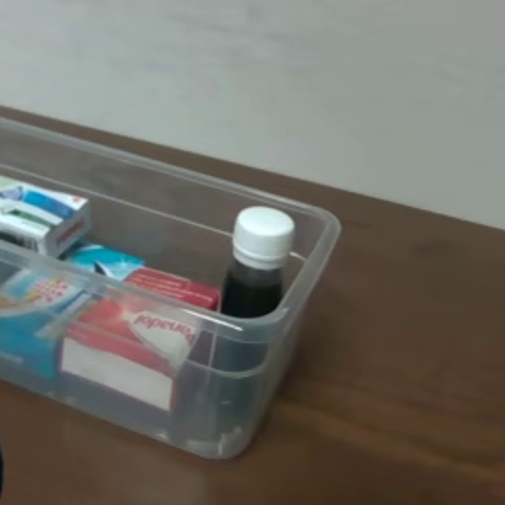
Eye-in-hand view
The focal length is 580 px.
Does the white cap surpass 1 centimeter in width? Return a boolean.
true
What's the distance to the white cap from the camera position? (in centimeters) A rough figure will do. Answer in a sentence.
The camera is separated from the white cap by 28 centimeters.
